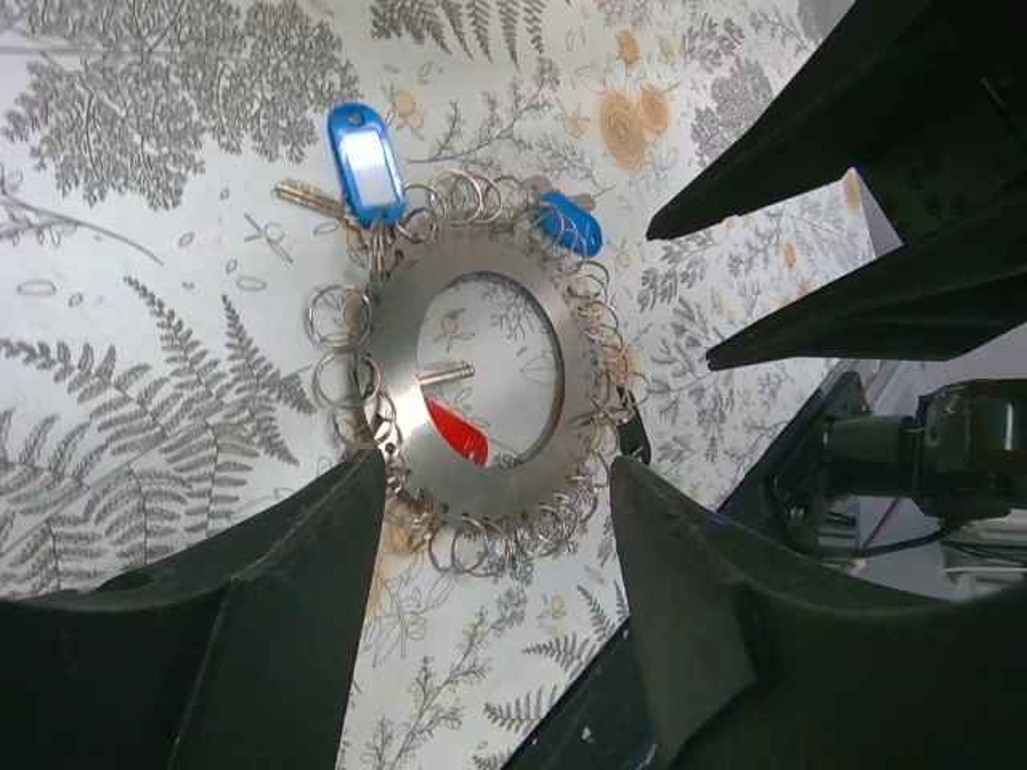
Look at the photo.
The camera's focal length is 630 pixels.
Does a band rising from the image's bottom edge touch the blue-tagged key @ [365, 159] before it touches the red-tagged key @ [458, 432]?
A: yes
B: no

B: no

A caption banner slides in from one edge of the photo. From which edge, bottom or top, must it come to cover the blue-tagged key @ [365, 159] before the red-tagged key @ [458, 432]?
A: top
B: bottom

A: top

